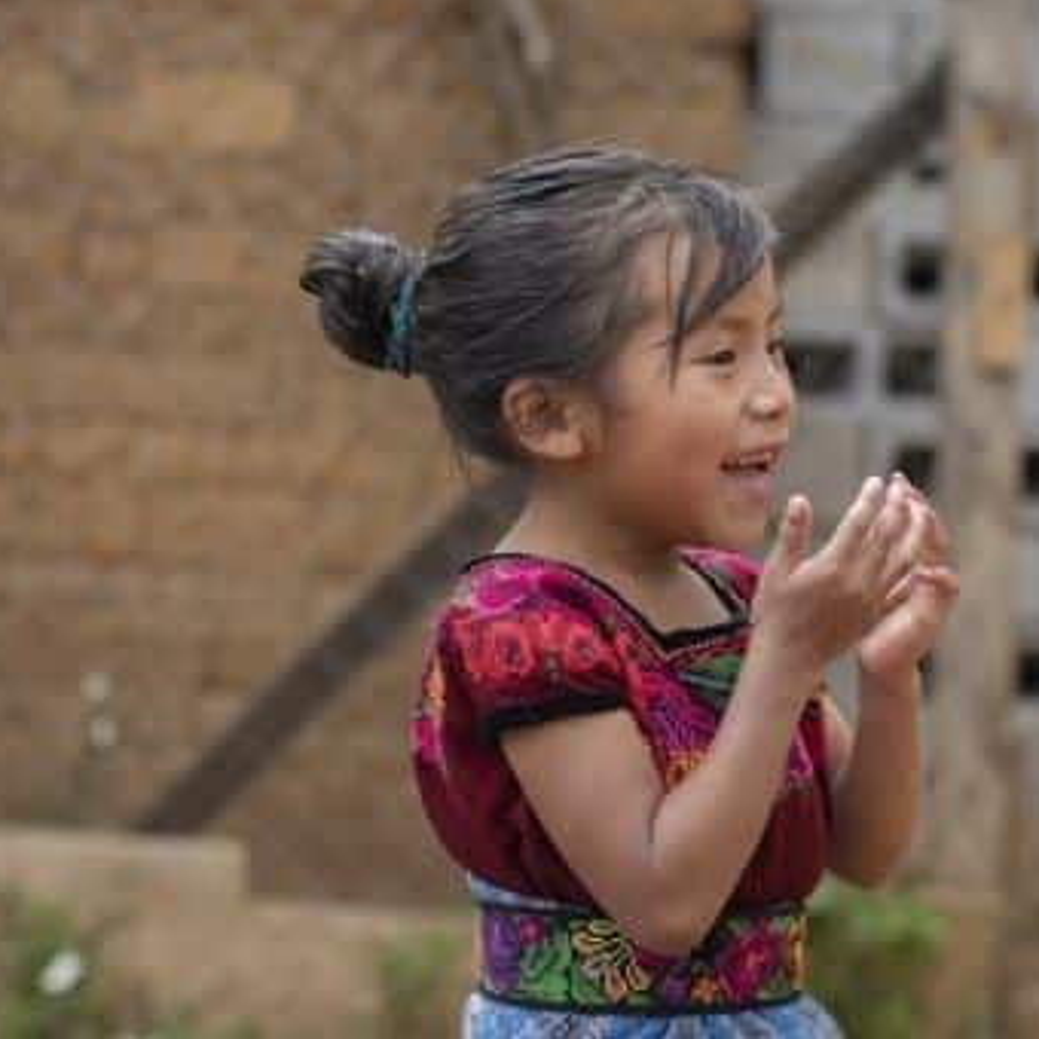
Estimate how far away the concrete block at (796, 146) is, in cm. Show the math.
Edge pixels: (747, 130), (854, 130)
Actual span ≈ 19.4 cm
Span in the image = 854 - 747 = 107 px
Focal length ≈ 5830 px
Distance = focal length · actual span / span in the image = 5830 · 19.4 / 107 = 1057.0 cm
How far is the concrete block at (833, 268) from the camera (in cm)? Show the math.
Edge pixels: (856, 212), (856, 321)
Actual span ≈ 20.1 cm
Span in the image = 321 - 212 = 109 px
Distance = focal length · actual span / span in the image = 5830 · 20.1 / 109 = 1075.1 cm
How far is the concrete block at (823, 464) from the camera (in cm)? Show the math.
Edge pixels: (859, 422), (819, 533)
Actual span ≈ 21.7 cm
Span in the image = √((859 - 819)² + (533 - 422)²) = 118 px
Distance = focal length · actual span / span in the image = 5830 · 21.7 / 118 = 1072.1 cm
